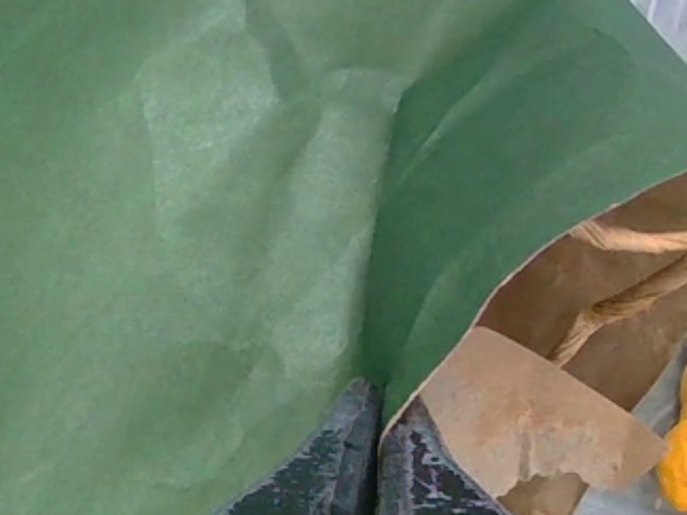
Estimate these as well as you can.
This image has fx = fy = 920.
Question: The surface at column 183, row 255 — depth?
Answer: It's roughly 255 mm from the lens.

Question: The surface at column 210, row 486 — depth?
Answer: It's roughly 241 mm from the lens.

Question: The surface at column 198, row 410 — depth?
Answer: It's roughly 246 mm from the lens.

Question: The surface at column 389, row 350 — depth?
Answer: It's roughly 143 mm from the lens.

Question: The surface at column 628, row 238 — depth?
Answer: It's roughly 158 mm from the lens.

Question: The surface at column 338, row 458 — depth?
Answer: It's roughly 111 mm from the lens.

